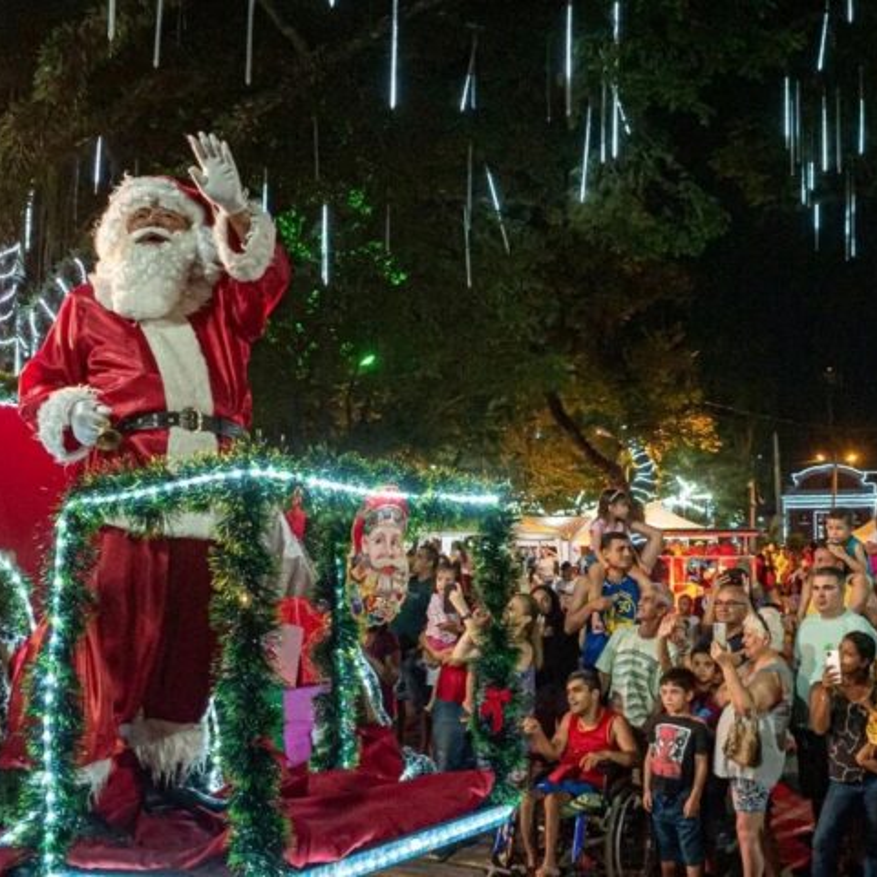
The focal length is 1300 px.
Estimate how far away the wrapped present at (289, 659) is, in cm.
544.7
